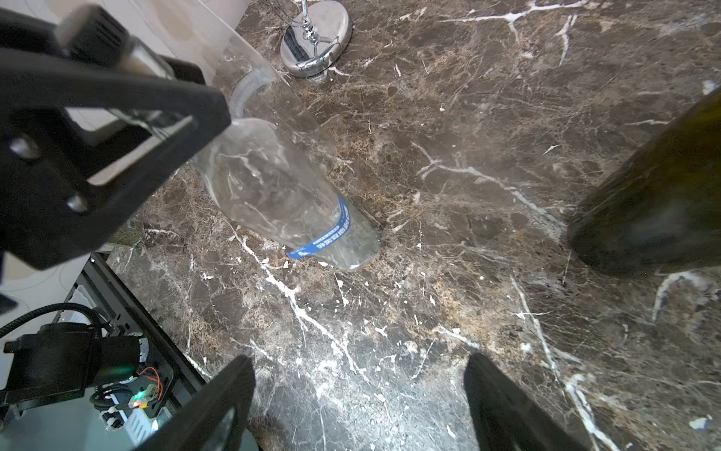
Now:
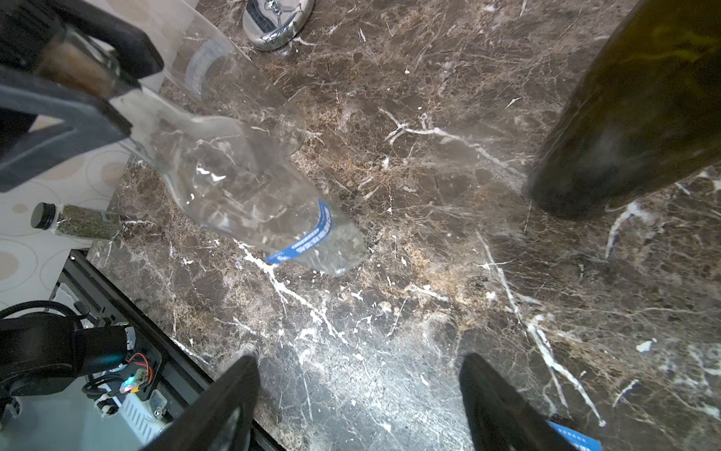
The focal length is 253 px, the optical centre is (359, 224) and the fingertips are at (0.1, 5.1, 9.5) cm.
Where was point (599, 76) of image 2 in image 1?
[673, 148]
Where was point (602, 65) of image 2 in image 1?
[676, 138]
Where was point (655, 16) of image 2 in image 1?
out of view
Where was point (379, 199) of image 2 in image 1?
[409, 233]
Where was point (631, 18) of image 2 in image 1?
[712, 102]
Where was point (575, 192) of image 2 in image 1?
[623, 252]
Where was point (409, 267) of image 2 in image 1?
[438, 307]
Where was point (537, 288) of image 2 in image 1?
[576, 344]
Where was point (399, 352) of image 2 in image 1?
[424, 398]
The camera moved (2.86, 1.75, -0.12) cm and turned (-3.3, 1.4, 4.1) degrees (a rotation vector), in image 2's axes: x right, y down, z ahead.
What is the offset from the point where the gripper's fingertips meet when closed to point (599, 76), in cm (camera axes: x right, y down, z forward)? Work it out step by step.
In image 1: (673, 148)
Lens distortion: small
Corrected for the turn = (673, 148) rotated by (3.3, -1.4, -4.1) degrees = (658, 112)
Disparity in x = 658 - 599 = 59 px
Pixels from centre = 658 - 359 = 299 px
Depth = (focal length · move right - pixels from centre · move ahead) / disparity = (253 · 2.86 - 299 · (-0.12)) / 59 = (723.58 - (-35.88)) / 59 = 759.46 / 59 = 12.9 cm
Right of the camera ≈ 12.3 cm
Down from the camera ≈ -7.1 cm
From the fingertips = (right, down, depth) - fingertips = (12.3, -7.1, 12.9) - (0.1, 5.1, 9.5) = (12.2, -12.2, 3.4) cm
Would closing now pinch that exact spot? no
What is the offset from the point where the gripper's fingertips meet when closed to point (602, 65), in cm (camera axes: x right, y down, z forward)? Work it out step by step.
In image 1: (676, 138)
Lens distortion: small
Corrected for the turn = (676, 138) rotated by (3.3, -1.4, -4.1) degrees = (660, 102)
Disparity in x = 660 - 602 = 58 px
Pixels from centre = 660 - 359 = 301 px
Depth = (focal length · move right - pixels from centre · move ahead) / disparity = (253 · 2.86 - 301 · (-0.12)) / 58 = (723.58 - (-36.12)) / 58 = 759.7 / 58 = 13.1 cm
Right of the camera ≈ 12.7 cm
Down from the camera ≈ -7.7 cm
From the fingertips = (right, down, depth) - fingertips = (12.7, -7.7, 13.1) - (0.1, 5.1, 9.5) = (12.6, -12.8, 3.6) cm
Would closing now pinch that exact spot? no
